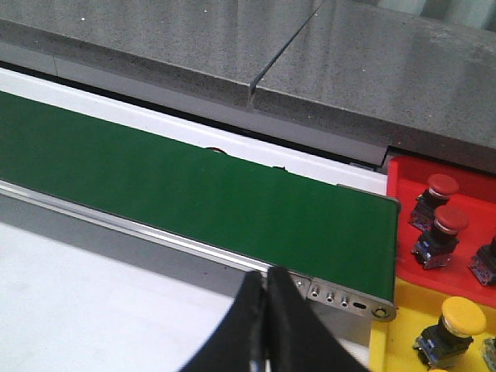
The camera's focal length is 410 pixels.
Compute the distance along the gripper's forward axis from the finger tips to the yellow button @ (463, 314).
Around 8.0 inches
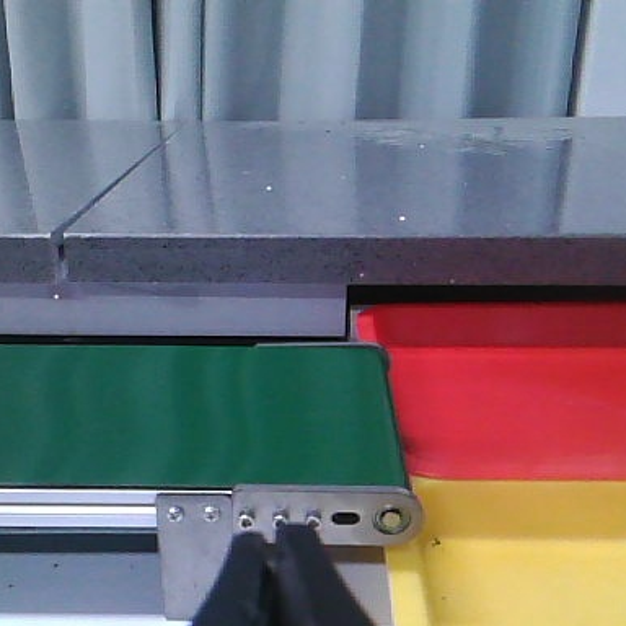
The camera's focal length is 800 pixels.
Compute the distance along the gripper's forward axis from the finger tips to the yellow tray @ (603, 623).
Around 7.9 inches
